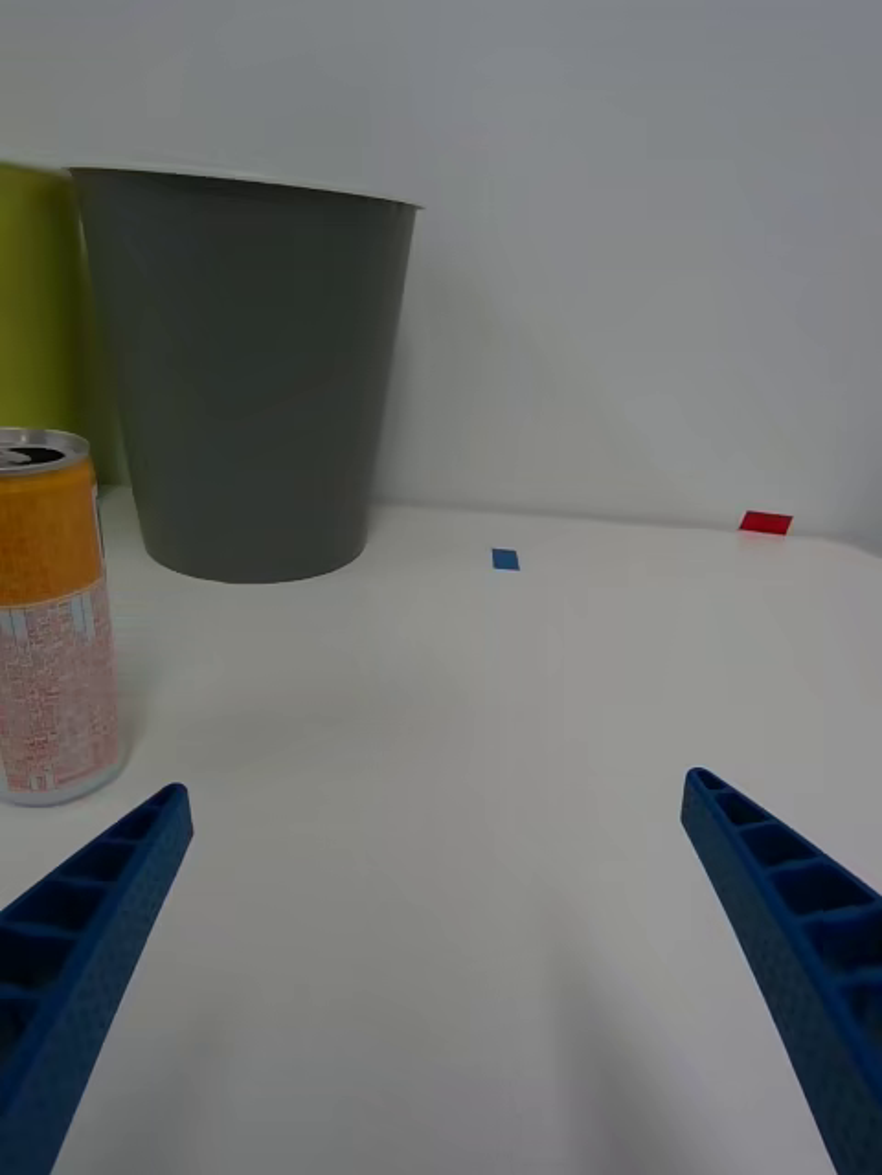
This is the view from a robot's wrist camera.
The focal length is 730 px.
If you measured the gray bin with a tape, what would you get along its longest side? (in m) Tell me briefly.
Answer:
Looks like 0.228 meters.
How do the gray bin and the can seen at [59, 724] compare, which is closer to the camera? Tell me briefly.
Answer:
Should be the can.
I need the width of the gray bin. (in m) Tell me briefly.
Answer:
My estimate is 0.162 meters.
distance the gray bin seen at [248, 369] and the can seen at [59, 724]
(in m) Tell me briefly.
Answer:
Roughly 0.221 meters.
